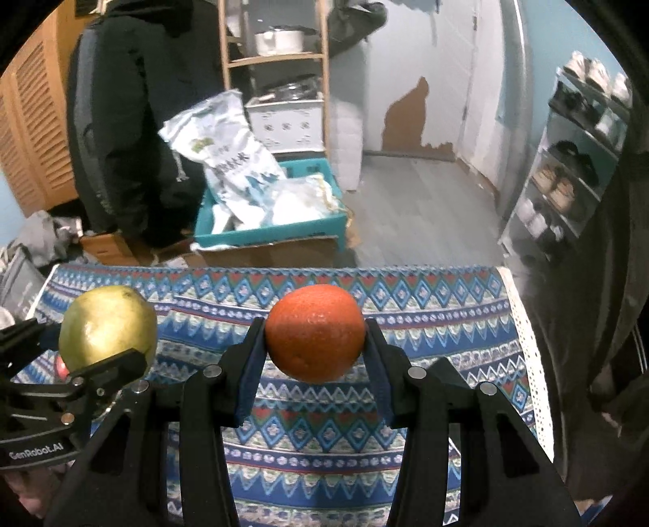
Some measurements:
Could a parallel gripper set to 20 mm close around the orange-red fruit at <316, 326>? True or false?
false
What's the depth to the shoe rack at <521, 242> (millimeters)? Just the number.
832
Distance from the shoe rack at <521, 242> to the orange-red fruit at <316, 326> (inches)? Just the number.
46.8
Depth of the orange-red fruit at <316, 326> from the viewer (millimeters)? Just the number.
97
